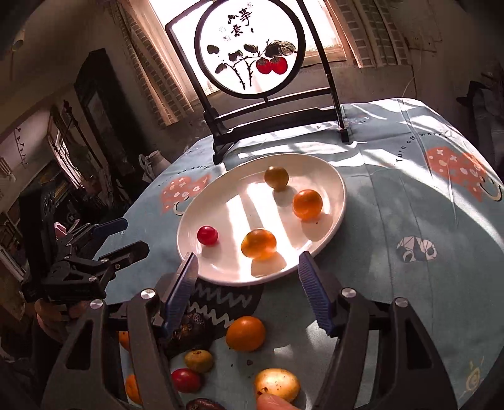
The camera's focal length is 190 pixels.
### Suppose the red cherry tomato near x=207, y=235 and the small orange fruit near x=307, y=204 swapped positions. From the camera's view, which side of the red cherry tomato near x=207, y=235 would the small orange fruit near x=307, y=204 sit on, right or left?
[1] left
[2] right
[1]

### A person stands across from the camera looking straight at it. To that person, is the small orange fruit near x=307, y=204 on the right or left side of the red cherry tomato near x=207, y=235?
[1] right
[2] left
[2]

